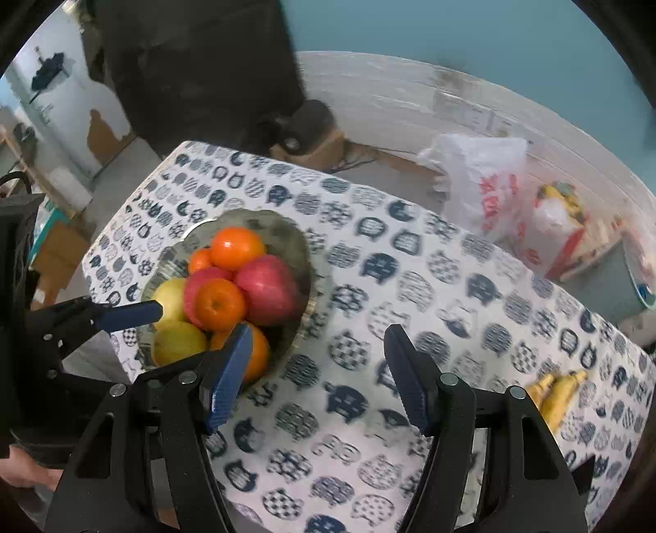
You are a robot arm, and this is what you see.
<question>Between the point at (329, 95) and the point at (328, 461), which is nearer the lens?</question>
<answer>The point at (328, 461), it seems.</answer>
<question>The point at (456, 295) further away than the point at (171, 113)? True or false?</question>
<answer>false</answer>
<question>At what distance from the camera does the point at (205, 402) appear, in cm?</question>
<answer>6.7 cm.</answer>
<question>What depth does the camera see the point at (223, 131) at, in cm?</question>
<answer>The depth is 67.1 cm.</answer>
